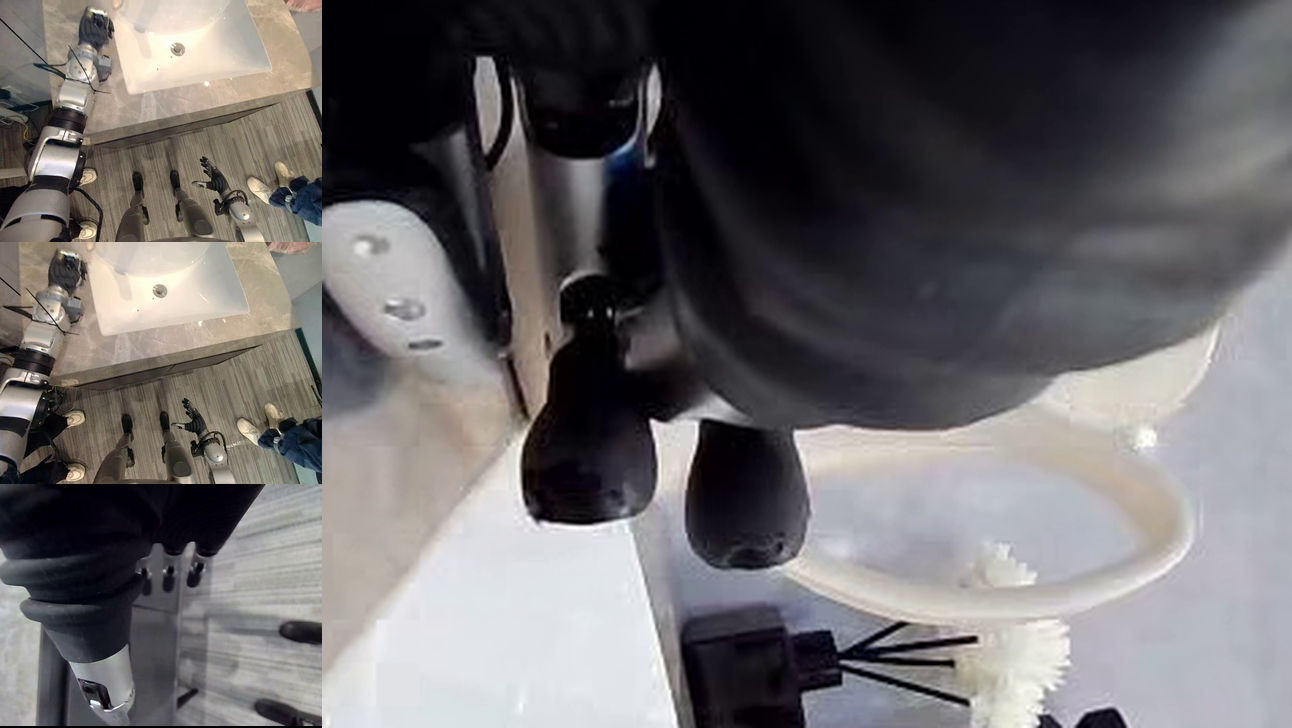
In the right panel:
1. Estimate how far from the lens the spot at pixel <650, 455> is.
10.9 cm
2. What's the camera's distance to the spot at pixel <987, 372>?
7.7 cm
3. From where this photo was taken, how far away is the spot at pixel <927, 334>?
7.2 cm
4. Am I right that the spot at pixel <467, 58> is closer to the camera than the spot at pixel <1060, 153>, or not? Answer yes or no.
No
